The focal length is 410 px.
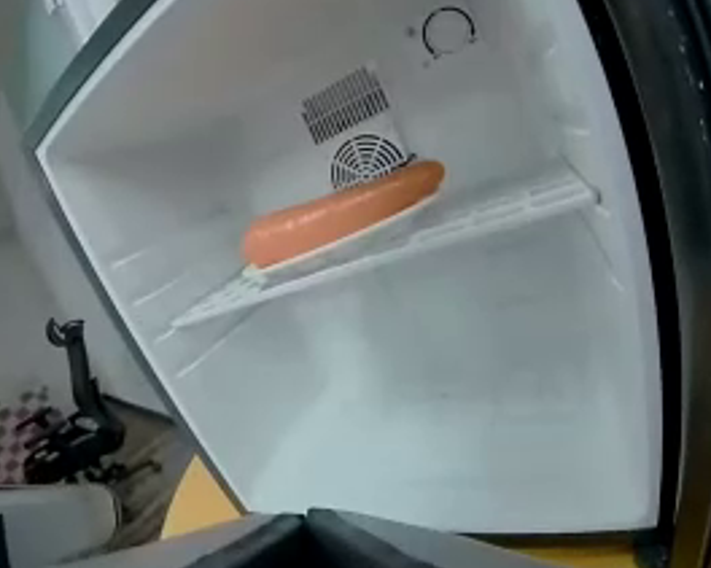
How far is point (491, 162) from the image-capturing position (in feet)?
1.20

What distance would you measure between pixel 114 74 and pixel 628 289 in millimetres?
336

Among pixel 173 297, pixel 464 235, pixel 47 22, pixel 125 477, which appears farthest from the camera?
pixel 125 477

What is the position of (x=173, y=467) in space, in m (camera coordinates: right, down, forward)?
(-1.042, 1.059, 2.077)

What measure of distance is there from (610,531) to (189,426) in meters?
0.36

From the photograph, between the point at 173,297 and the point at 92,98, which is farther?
the point at 173,297

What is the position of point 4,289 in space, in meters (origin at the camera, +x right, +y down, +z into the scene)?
(-2.768, 0.002, 2.563)

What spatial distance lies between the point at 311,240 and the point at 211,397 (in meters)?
0.20

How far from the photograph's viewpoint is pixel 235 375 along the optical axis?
41.7cm

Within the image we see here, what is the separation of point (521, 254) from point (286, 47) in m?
0.30

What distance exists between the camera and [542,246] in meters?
0.38

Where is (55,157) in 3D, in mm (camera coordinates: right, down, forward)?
(-255, -114, 292)

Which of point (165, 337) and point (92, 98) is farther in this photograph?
point (165, 337)

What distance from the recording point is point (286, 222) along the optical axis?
0.991 ft

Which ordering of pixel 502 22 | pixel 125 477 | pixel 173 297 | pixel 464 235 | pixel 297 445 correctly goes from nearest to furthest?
pixel 464 235
pixel 502 22
pixel 173 297
pixel 297 445
pixel 125 477

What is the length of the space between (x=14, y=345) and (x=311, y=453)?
3465 millimetres

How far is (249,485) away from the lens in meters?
0.39

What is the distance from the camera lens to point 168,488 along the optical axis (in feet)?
6.28

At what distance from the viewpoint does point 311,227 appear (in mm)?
293

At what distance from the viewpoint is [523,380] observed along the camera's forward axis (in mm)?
401

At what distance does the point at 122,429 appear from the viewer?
2186 mm

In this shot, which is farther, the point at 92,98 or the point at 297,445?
the point at 297,445

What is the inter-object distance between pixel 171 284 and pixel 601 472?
0.40 meters
